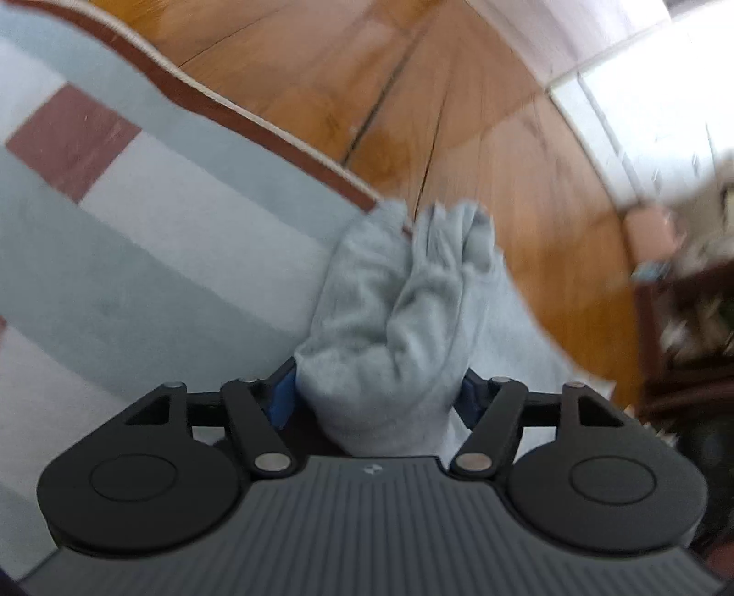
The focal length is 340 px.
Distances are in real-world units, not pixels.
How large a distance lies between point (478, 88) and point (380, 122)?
0.321 meters

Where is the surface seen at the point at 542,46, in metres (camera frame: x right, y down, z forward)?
(0.541, -0.787, 0.793)

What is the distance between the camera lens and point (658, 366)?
30.71 inches

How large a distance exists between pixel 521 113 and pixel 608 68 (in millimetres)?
597

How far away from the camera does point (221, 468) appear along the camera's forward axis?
0.194ft

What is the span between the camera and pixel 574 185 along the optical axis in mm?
723

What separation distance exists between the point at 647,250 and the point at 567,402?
1.426 meters

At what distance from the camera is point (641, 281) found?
3.227ft

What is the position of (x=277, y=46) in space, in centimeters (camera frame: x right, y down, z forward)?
(-8.7, -22.2, 24.5)

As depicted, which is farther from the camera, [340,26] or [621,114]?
[621,114]

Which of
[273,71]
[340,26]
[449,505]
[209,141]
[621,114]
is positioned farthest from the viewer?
[621,114]

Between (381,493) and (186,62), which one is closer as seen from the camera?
(381,493)

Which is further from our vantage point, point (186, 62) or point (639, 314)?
point (639, 314)

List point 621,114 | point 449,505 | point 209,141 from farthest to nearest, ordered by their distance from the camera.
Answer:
point 621,114, point 209,141, point 449,505

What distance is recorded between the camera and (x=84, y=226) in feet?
0.402

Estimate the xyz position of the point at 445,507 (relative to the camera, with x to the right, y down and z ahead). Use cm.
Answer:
(1.3, 3.9, 5.3)

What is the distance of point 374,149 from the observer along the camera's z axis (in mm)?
281

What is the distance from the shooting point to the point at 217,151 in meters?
0.171

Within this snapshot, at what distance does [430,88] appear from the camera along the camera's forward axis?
0.381 m

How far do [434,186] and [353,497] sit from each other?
0.304 meters

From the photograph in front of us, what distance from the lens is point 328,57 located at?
0.922 feet

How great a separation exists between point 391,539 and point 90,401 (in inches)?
5.49

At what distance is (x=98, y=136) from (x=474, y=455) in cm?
23.3
